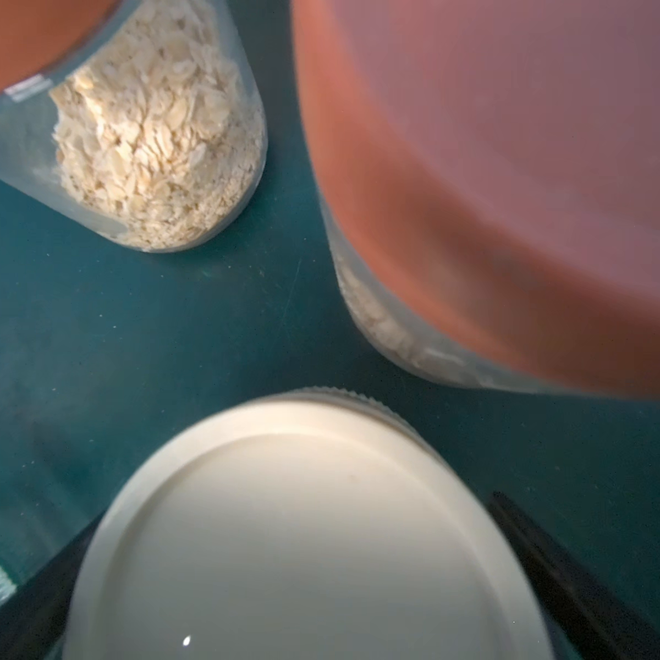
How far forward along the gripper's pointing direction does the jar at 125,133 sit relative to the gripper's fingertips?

About 0.035 metres along the axis.

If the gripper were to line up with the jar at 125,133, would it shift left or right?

The jar at 125,133? left.

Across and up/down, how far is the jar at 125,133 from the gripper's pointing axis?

You'd move 0.044 metres to the left and 0.083 metres up.

